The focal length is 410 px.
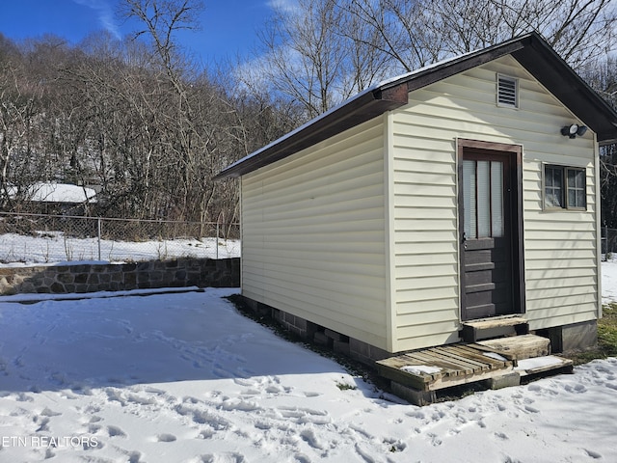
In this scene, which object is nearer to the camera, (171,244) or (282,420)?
(282,420)

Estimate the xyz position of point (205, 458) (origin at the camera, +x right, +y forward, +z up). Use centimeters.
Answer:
(-64, 252, -140)

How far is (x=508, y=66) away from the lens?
15.7 feet

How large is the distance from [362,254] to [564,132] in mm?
3144

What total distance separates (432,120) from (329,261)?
6.57 ft

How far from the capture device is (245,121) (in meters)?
17.9

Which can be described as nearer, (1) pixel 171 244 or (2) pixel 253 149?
(1) pixel 171 244

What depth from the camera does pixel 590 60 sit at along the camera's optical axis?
11.1 meters

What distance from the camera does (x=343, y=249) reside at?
186 inches

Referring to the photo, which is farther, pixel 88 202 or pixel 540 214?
pixel 88 202

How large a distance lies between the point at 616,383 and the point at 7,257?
400 inches

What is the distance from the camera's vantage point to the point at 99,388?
3.65m

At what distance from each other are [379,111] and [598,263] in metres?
3.93

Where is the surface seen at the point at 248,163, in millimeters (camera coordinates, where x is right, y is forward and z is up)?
(-973, 6586, 1098)

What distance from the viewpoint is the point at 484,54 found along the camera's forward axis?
171 inches

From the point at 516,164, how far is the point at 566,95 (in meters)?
1.28

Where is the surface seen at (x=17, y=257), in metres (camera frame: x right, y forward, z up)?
(-6.00, 8.42, -0.53)

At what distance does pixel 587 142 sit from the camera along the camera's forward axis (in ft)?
17.9

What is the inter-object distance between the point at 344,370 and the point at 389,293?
98cm

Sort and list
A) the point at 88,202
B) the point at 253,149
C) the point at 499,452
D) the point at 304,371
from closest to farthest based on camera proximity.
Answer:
1. the point at 499,452
2. the point at 304,371
3. the point at 88,202
4. the point at 253,149

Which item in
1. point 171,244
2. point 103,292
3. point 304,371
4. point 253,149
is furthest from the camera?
point 253,149

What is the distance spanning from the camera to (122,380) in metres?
3.83

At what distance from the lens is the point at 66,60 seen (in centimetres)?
1580
